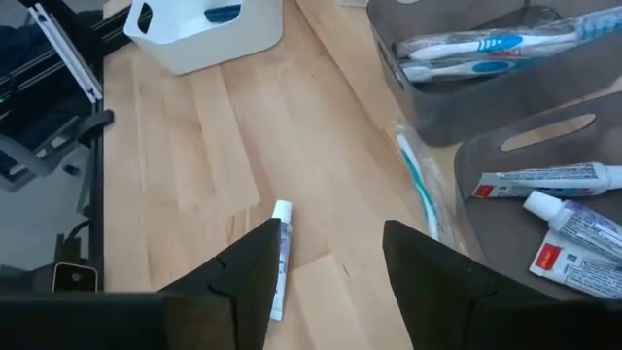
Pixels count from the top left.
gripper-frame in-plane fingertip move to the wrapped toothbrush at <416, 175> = Right: 85 mm, down: 41 mm.
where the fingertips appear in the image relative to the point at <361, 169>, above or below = Below.
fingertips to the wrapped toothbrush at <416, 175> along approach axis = 167 mm.
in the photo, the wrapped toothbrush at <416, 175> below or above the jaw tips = Above.
